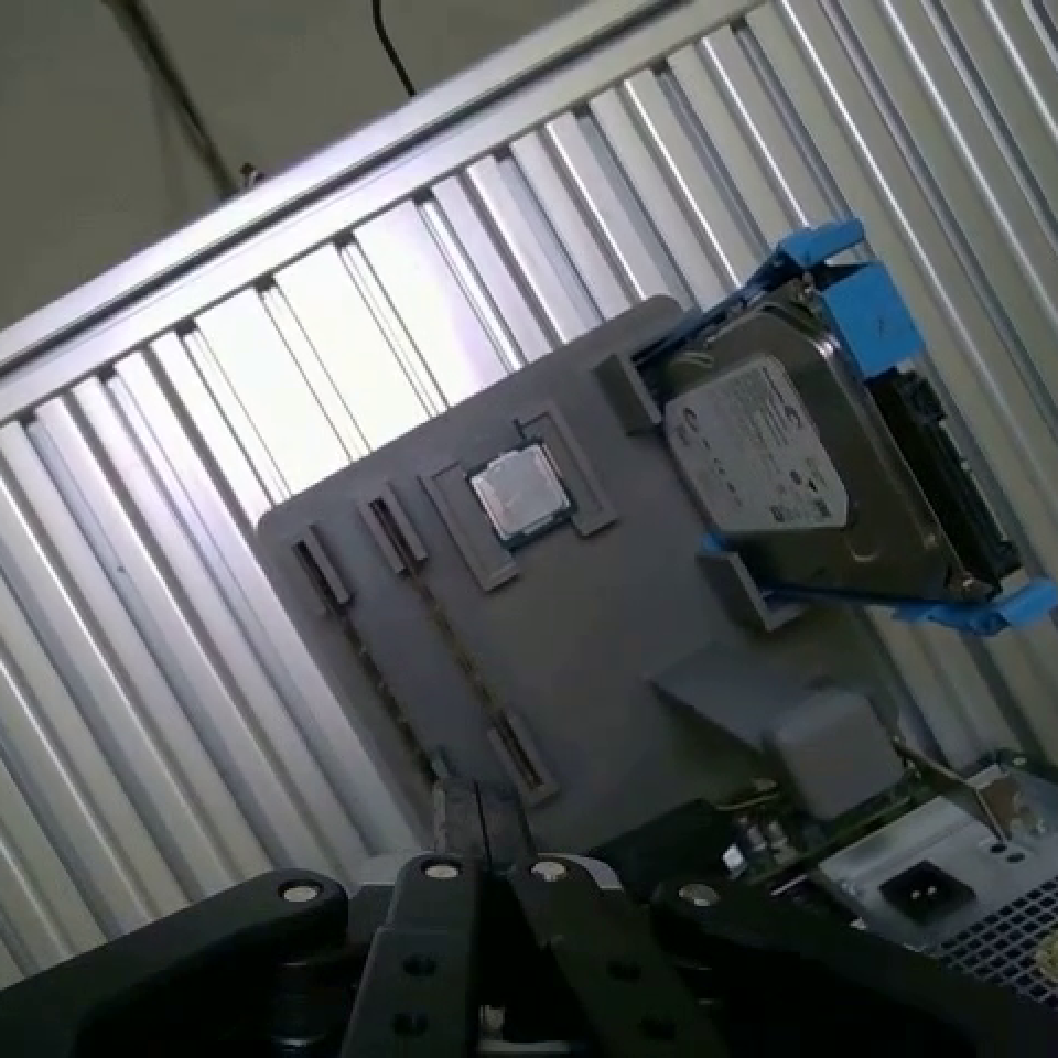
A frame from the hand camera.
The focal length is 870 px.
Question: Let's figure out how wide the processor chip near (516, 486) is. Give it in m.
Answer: Around 0.033 meters, I'd say.

